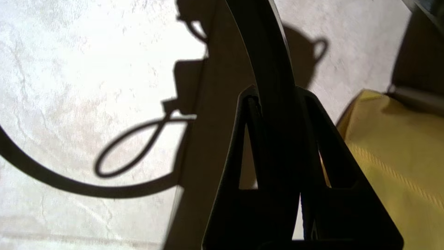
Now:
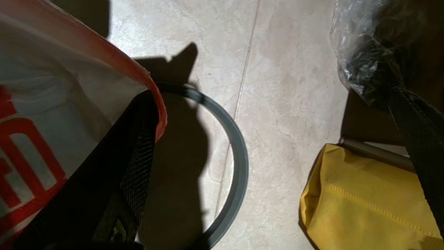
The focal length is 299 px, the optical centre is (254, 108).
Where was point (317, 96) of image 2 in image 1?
[352, 12]
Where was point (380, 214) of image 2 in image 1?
[423, 200]
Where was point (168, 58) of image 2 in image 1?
out of view
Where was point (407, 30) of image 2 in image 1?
out of view
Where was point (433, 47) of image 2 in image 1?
out of view
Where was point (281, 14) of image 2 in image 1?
out of view
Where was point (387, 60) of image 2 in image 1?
out of view
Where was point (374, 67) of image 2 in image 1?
out of view
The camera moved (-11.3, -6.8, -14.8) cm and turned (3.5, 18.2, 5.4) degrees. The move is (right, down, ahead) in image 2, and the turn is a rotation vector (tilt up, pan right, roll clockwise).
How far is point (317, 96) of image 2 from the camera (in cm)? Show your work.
In image 1: (352, 12)
Lens distortion: small
With the camera's turn undone = (352, 12) rotated by (-3.5, -18.2, -5.4) degrees = (245, 32)
Parallax in x = 245 − 317 = -72 px
Pixels from centre = 245 − 254 = -9 px
Depth = (focal length × move right − pixels from centre × move ahead) ÷ parallax = (299 × (-11.3) − (-9) × (-14.8)) ÷ (-72) = (-3378.7 − 133.2) ÷ (-72) = -3511.9 ÷ (-72) = 48.8 cm
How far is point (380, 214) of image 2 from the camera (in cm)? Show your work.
In image 1: (423, 200)
Lens distortion: small
With the camera's turn undone = (423, 200) rotated by (-3.5, -18.2, -5.4) degrees = (323, 198)
Parallax in x = 323 − 380 = -57 px
Pixels from centre = 323 − 254 = 69 px
Depth = (focal length × move right − pixels from centre × move ahead) ÷ parallax = (299 × (-11.3) − 69 × (-14.8)) ÷ (-57) = (-3378.7 − (-1021.2)) ÷ (-57) = -2357.5 ÷ (-57) = 41.4 cm
